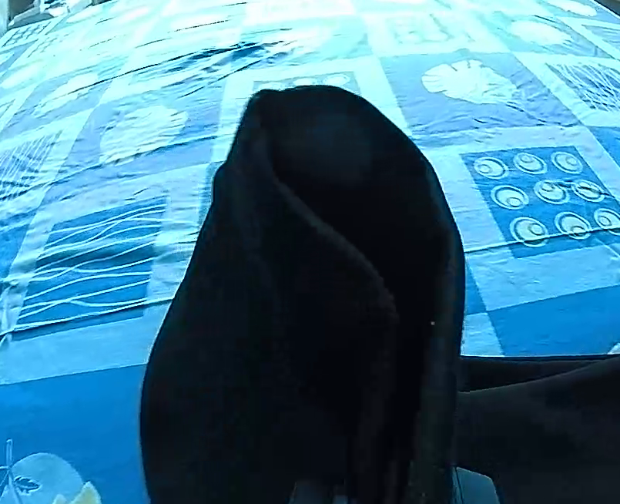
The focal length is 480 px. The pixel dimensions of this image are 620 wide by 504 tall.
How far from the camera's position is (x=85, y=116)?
0.646 m

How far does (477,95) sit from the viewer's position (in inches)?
21.93

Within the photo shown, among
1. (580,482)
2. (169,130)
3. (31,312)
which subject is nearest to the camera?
(580,482)

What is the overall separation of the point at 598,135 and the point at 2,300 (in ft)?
2.216

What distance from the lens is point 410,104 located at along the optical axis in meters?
0.550

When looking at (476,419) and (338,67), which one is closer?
(476,419)

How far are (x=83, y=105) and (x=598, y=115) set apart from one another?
2.472 feet

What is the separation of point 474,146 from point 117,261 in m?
0.371

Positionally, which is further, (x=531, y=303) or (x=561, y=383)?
(x=531, y=303)

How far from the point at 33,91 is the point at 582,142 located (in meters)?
0.949

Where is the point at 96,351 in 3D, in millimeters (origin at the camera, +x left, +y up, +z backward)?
(169, -70, -339)

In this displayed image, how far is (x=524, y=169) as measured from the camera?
0.442 meters

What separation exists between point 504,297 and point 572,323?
5.6 centimetres

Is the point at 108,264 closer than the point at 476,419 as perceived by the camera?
No

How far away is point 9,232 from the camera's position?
47.4cm

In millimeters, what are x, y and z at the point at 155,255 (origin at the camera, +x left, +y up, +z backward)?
(136, 0, -403)

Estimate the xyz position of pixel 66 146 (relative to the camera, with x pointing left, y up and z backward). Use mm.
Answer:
(343, 155, -592)

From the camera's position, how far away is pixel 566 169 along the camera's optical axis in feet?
1.440

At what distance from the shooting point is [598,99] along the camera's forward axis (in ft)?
1.808

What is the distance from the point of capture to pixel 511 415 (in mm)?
237

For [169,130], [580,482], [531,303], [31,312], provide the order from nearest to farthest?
[580,482] → [531,303] → [31,312] → [169,130]

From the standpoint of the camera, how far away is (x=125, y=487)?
26.0 cm

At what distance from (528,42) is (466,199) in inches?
19.36
